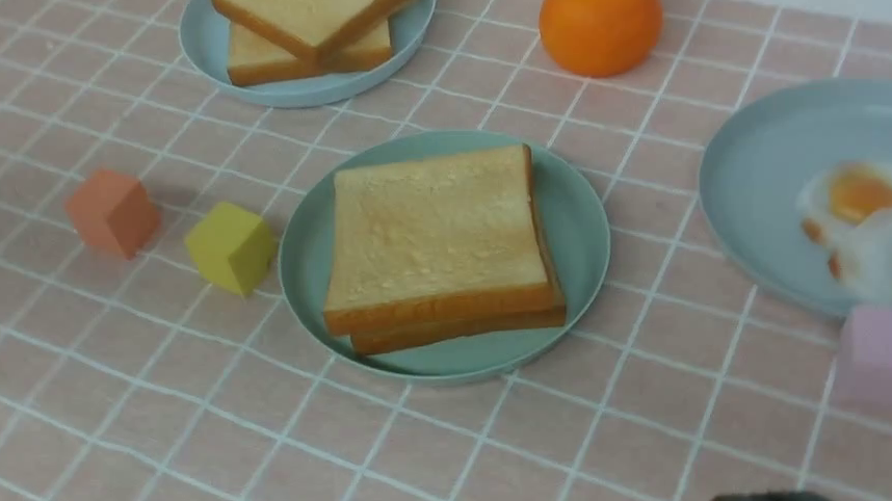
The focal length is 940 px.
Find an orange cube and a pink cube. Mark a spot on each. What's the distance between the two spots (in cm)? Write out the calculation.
Orange cube: at (111, 209), depth ≈ 55.7 cm
Pink cube: at (888, 347), depth ≈ 43.2 cm
Gap across the image ≈ 40.0 cm
Depth gap = 55.7 − 43.2 = 12.5 cm
Distance = √(gap across the image² + depth gap²) = √(40.0² + 12.5²) = 41.9 cm
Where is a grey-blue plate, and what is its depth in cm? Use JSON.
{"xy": [823, 124], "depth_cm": 56.7}
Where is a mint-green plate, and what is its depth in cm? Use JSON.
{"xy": [463, 360], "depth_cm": 49.9}
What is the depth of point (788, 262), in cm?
51.1
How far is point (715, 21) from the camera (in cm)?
64.5
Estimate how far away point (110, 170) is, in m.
0.576
